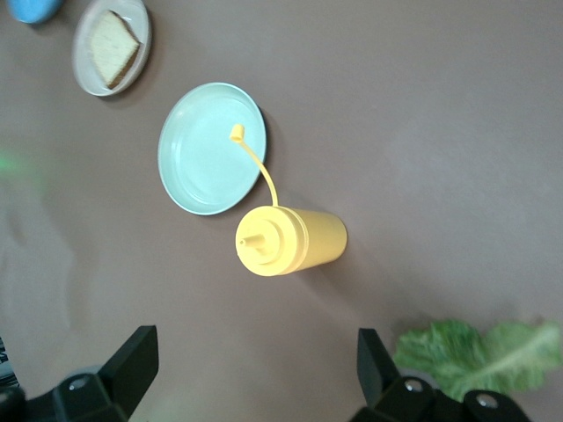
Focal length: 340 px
How much more distant from the viewpoint is the mint-green plate at pixel [211, 147] than the green lettuce leaf at pixel [475, 356] (centimeters)? Format: JSON
Answer: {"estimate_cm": 17.5}
Tell me how far into the scene the yellow squeeze bottle at pixel [291, 239] sits, measured from the camera. (Unit: centimeters) Format: JSON
Answer: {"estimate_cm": 28.7}
I want to know how far pixel [470, 357] is from the camera. (Unit: centimeters) Format: JSON
Answer: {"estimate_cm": 35.3}
Depth to pixel [118, 114], please. (Unit: centimeters) Format: JSON
Answer: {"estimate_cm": 64.2}
Would you say pixel [347, 87] is behind pixel [513, 268], depth-wise, from the camera's view? Format: JSON
Answer: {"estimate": true}
